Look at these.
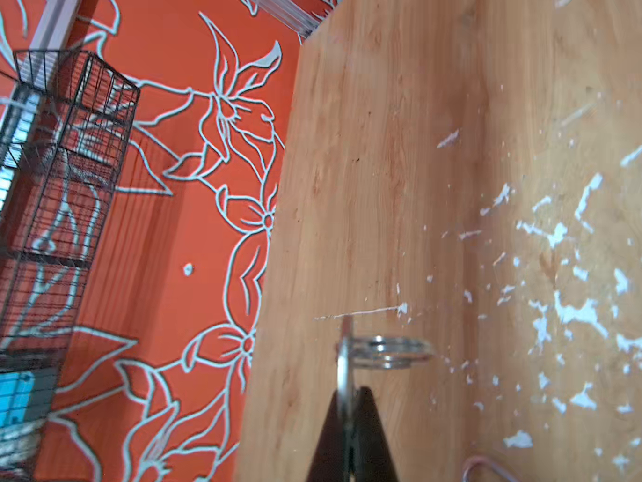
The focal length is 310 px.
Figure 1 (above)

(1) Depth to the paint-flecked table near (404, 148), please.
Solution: 14.7 inches
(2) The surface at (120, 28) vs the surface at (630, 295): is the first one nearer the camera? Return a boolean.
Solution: false
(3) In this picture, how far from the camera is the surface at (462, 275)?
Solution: 11.0 inches
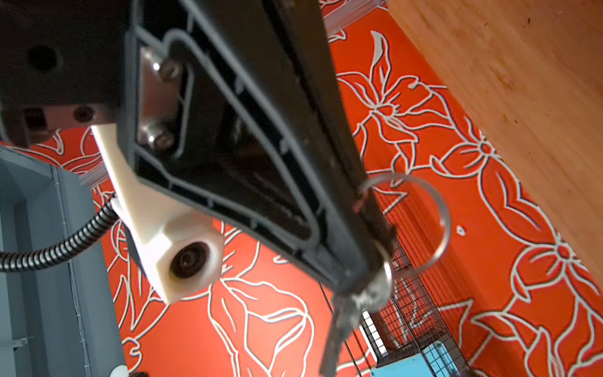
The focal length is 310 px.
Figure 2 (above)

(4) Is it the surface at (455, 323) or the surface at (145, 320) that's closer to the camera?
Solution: the surface at (455, 323)
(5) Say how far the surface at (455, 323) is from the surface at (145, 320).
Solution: 28.5 inches
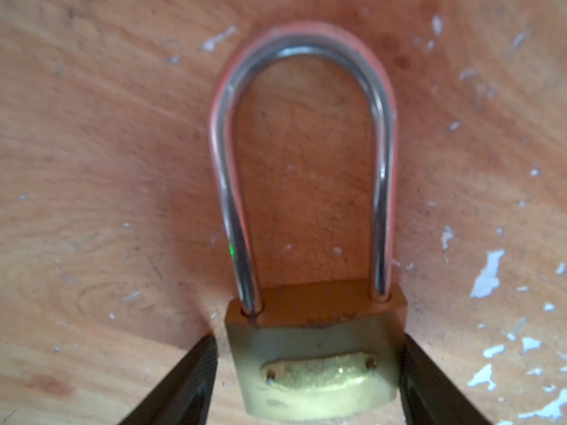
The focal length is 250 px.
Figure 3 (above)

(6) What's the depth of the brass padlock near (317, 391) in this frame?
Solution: 3.2 inches
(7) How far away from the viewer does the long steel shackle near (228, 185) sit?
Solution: 2.7 inches
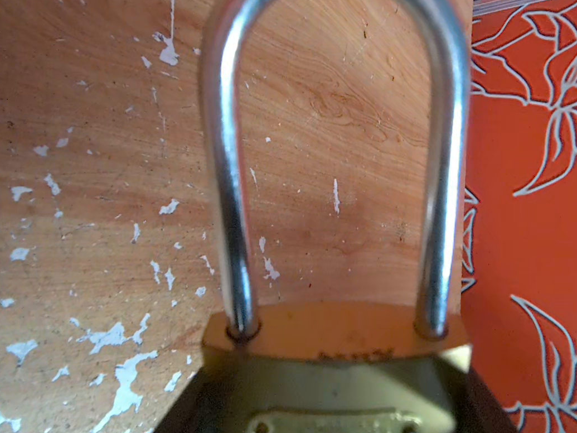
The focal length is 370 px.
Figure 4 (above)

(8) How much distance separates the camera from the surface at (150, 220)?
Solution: 8.0 inches
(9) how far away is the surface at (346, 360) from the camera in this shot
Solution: 3.0 inches
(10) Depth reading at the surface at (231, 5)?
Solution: 2.3 inches
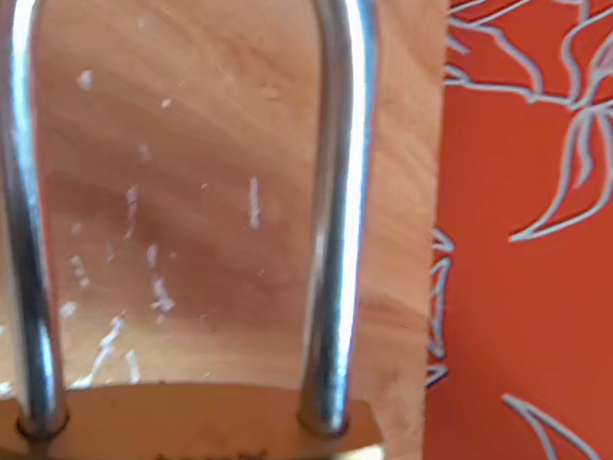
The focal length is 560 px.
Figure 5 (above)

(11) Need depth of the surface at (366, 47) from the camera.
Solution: 2.6 inches
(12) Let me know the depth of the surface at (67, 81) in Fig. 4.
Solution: 6.7 inches
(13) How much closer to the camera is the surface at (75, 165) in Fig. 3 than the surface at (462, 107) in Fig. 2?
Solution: 25.0 inches
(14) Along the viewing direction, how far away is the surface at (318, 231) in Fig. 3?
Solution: 3.1 inches
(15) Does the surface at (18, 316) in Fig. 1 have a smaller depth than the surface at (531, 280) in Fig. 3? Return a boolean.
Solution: false
